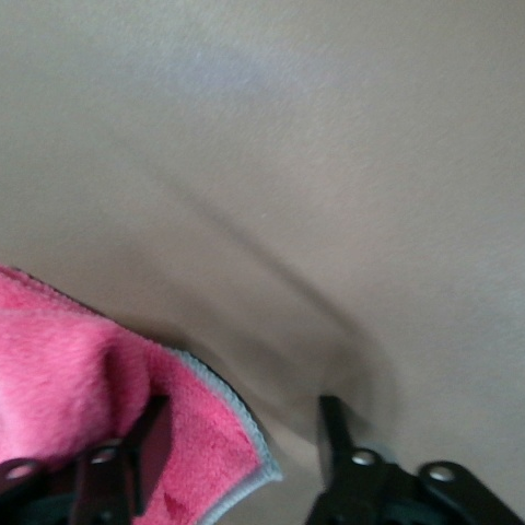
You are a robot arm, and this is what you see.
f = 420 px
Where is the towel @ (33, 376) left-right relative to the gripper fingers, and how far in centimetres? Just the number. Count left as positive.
5.3
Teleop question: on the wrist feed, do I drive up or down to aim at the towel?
up
